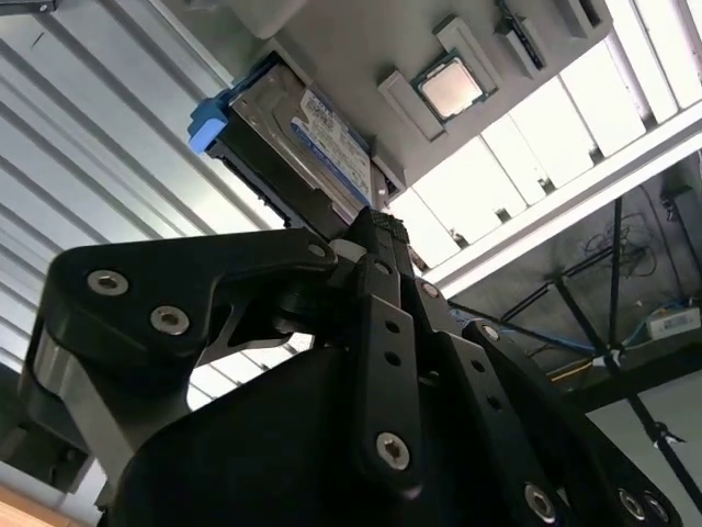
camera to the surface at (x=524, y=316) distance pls About 142.9 cm
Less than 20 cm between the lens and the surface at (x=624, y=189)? No
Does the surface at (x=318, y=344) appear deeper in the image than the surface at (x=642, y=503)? Yes
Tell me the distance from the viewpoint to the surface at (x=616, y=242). About 116.6 cm
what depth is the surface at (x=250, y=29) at About 15.7 cm
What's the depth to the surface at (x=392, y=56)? About 28.4 cm
